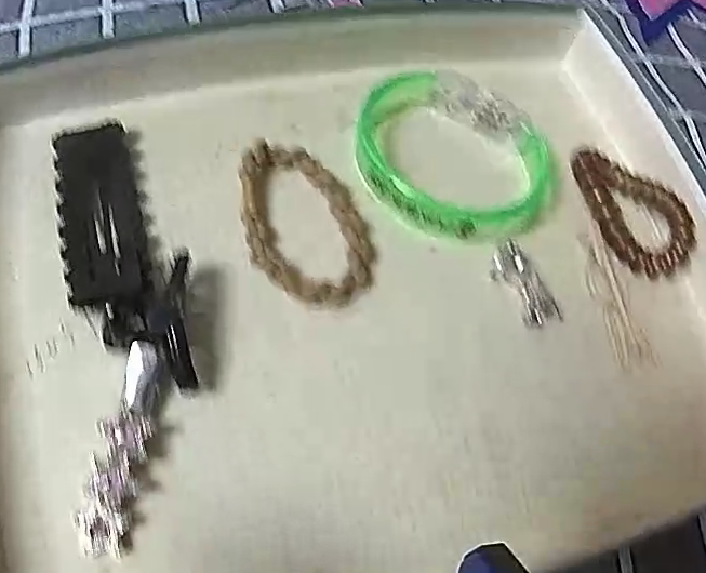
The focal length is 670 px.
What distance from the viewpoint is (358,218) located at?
0.769 ft

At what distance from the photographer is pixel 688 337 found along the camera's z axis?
24.2cm

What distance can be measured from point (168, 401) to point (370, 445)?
0.063 m

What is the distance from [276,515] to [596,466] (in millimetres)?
109

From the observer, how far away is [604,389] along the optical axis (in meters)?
0.223

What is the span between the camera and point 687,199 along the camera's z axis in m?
0.252

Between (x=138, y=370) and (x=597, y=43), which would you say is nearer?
(x=138, y=370)

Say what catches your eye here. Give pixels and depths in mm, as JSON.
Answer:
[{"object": "silver rhinestone clip", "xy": [120, 481], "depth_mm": 178}]

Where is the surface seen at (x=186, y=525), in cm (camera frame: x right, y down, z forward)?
(-4.6, 6.9, 17.8)

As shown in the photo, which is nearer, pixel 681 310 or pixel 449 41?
pixel 681 310

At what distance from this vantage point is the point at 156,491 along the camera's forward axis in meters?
0.181

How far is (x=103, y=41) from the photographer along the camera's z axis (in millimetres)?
228

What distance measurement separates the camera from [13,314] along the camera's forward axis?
19.9 centimetres

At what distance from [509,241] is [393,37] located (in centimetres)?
9.8

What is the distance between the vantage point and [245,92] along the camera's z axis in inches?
10.32

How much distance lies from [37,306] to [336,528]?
0.394 feet

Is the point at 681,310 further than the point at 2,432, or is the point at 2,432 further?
the point at 681,310

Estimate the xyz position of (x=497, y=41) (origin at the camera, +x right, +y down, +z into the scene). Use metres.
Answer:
(0.071, -0.110, 0.287)
